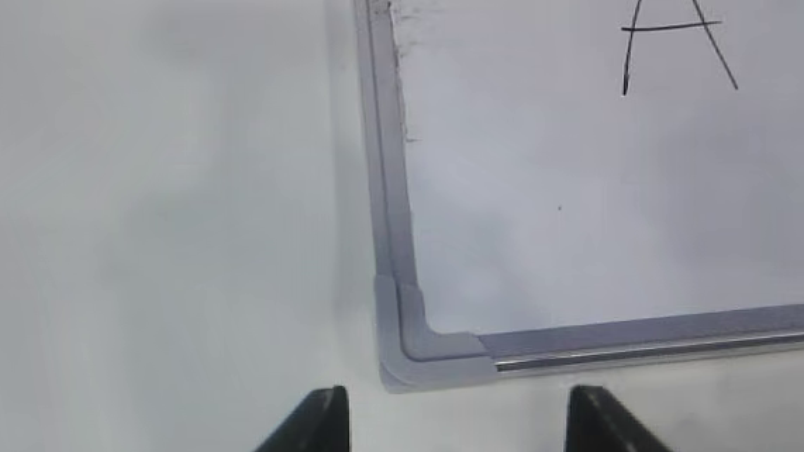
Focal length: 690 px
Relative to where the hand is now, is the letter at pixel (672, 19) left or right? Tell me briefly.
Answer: To line up with the letter at pixel (672, 19), the gripper must shift right.
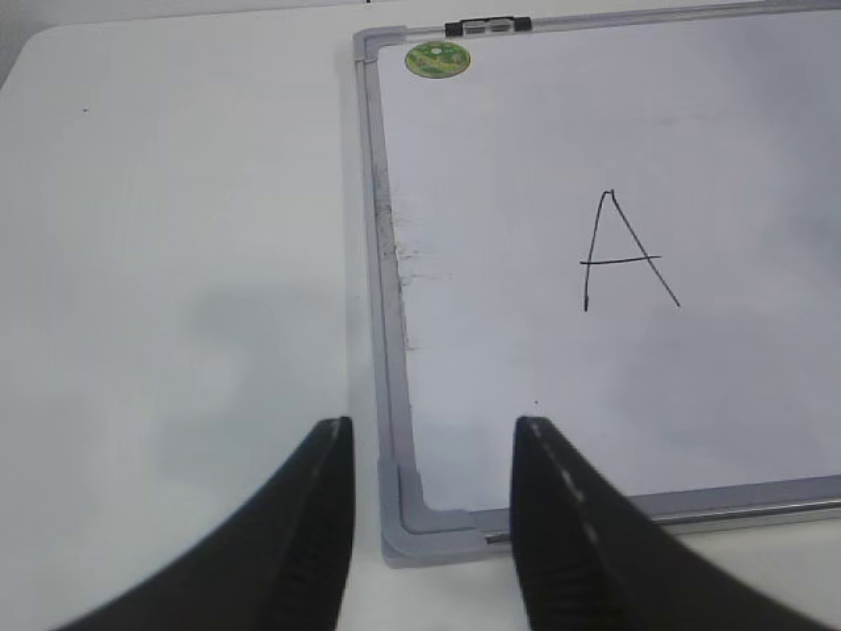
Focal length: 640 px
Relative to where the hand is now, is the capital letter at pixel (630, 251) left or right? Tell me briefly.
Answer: To line up with the capital letter at pixel (630, 251), the gripper must shift right.
